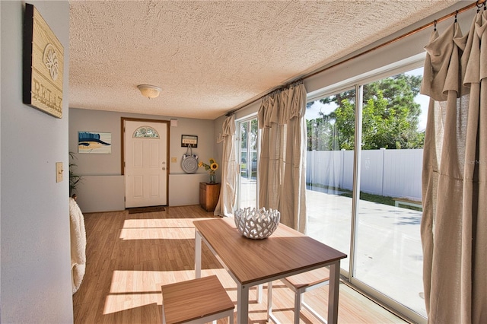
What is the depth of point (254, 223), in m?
1.33
